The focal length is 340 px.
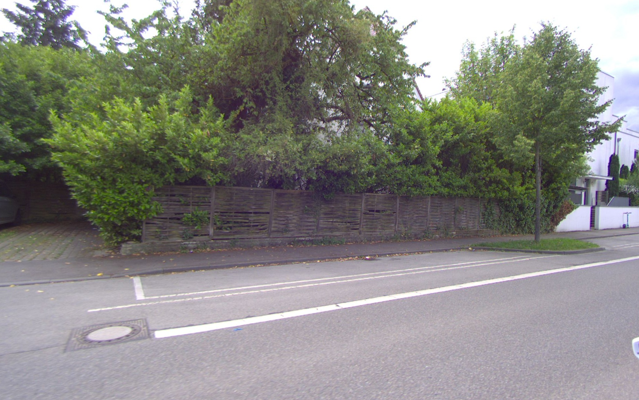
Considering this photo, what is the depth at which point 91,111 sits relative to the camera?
11.1 metres

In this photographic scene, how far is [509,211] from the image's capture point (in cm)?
1764

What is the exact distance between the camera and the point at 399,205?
537 inches

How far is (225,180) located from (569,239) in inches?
548

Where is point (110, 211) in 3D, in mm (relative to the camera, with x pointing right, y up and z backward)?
(-5075, -275, -8246)

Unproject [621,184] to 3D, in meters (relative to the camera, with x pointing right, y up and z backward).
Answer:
(26.44, 1.27, -29.95)

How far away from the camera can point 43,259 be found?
7.60 metres

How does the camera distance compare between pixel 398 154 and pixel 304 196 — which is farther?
pixel 398 154

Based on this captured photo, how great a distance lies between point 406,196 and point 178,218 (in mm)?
8549

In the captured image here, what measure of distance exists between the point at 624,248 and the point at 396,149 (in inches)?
371

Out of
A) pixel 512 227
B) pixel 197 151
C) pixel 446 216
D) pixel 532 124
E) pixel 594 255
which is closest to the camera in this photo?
pixel 197 151

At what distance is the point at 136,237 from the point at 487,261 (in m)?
9.92

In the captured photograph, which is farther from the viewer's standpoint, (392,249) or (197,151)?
(392,249)

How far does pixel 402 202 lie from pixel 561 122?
6.00 meters

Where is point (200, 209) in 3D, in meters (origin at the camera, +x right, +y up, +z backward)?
(-3.33, -0.25, -9.52)

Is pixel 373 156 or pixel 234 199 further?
pixel 373 156

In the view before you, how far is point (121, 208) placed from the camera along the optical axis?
8416 mm

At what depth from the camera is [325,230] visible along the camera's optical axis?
11909 millimetres

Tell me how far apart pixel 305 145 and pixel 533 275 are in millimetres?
6809

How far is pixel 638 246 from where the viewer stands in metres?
13.6

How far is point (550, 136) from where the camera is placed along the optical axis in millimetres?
13033

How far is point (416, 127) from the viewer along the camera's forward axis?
1353cm

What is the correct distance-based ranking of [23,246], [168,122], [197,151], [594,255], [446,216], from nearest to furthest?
[168,122] → [197,151] → [23,246] → [594,255] → [446,216]
